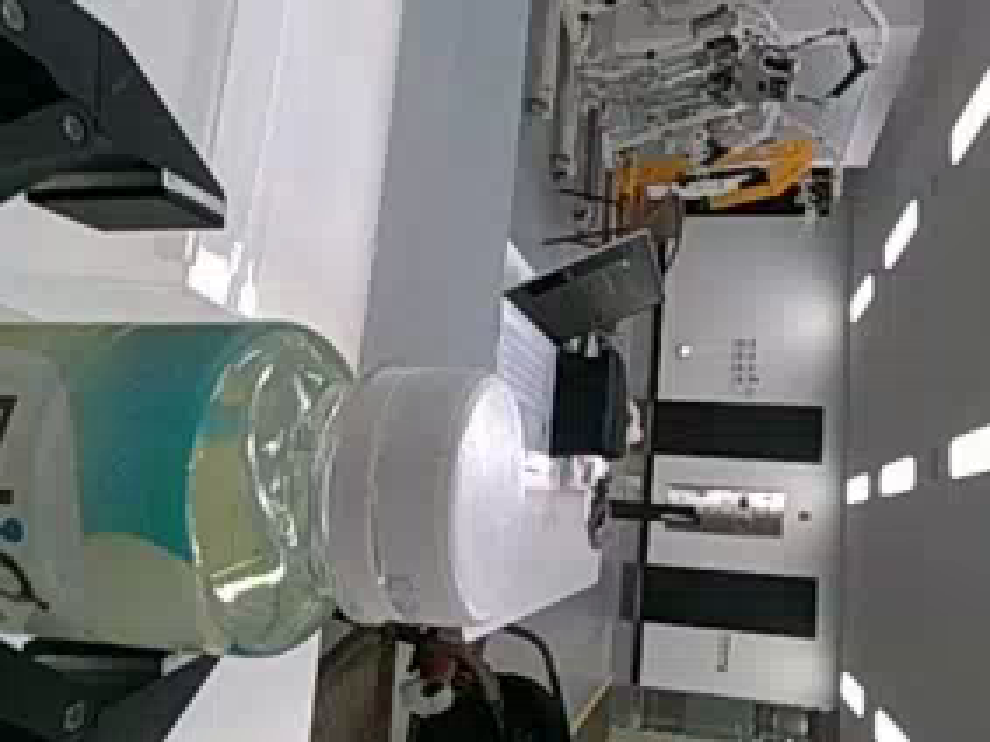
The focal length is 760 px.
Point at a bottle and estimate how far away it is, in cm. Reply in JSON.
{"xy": [155, 460], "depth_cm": 11.2}
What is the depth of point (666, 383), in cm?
719.6
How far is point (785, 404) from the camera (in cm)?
718.4
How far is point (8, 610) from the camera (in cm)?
12.6
